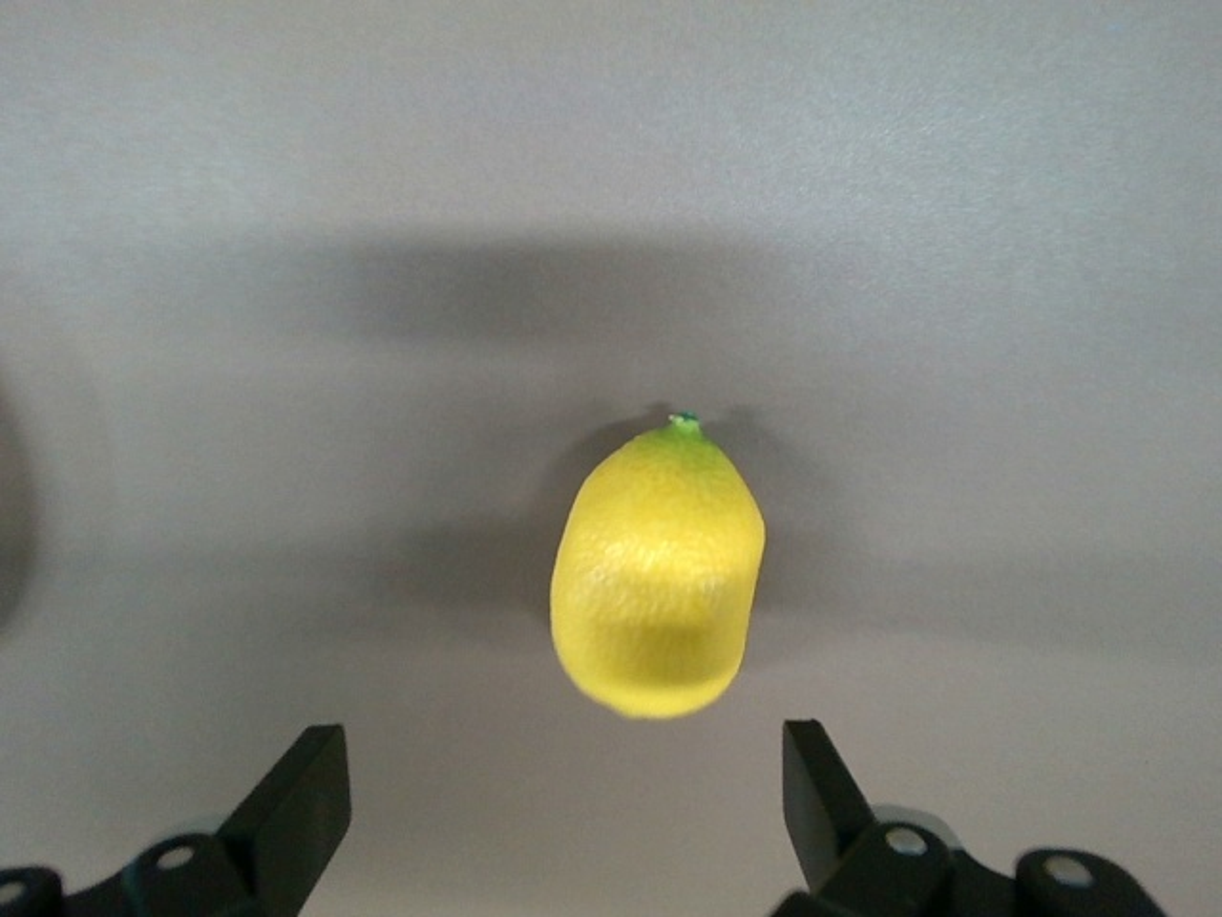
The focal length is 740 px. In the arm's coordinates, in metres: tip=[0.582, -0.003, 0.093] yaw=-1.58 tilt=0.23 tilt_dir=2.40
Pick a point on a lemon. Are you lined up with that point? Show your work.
Lemon: at (659, 554)
Spot straight below the gripper: (597, 636)
Gap right in the image ≈ 0.017 m
Gap up in the image ≈ 0.024 m
Image right, in the arm's axes = (cos(yaw), sin(yaw)) = (cos(-1.58), sin(-1.58)) = (-0.009, -1.000)
Image up, in the arm's axes = (-sin(yaw), cos(yaw)) = (1.000, -0.009)
Move = gap right × image right + gap up × image up = 0.017 × (-0.009, -1.000) + 0.024 × (1.000, -0.009) = (0.024, -0.017) m
Goal = tip + move = (0.582, -0.003) + (0.024, -0.017) = (0.606, -0.020) m
Length of the move = √(0.024² + (-0.017)²) = 0.029 m
Lined up (within 0.02 m)? 0.029 ≥ 0.02, so no
